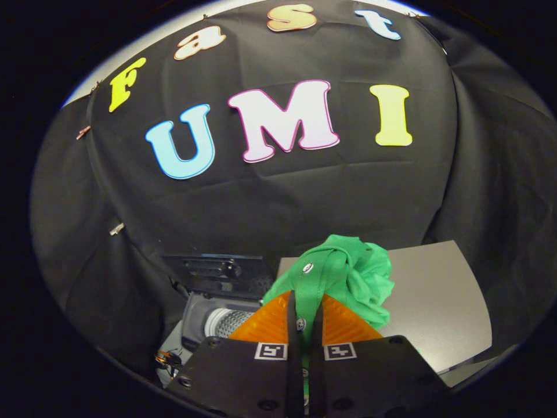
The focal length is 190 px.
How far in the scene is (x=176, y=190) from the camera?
78.4cm

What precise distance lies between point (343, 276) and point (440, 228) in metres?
0.963

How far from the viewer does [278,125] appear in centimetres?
61.8

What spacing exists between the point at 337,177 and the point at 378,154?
19.5cm

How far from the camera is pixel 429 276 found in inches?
9.02

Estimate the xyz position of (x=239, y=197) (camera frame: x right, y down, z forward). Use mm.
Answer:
(-164, -58, 790)

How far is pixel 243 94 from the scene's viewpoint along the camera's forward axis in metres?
0.552

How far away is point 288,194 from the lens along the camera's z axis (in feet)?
2.520

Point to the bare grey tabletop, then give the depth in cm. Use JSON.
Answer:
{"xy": [437, 302], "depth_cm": 18.1}

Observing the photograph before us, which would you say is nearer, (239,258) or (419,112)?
(239,258)

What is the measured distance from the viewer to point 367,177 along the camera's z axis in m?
0.697

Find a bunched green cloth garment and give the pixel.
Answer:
[347, 278]

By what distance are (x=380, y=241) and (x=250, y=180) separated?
72.3 centimetres

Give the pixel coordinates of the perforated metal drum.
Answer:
[228, 323]

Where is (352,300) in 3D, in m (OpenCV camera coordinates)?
(0.056, 0.084, 0.126)

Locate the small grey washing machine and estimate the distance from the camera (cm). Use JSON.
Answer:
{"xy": [200, 316], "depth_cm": 57.0}

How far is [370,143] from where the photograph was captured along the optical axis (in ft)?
2.024

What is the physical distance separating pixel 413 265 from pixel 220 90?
0.820 metres

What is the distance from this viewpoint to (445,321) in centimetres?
14.3

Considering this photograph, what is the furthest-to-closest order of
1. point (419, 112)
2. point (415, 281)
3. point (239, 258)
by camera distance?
point (419, 112) → point (239, 258) → point (415, 281)

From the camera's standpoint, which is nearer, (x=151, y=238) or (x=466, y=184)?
(x=466, y=184)
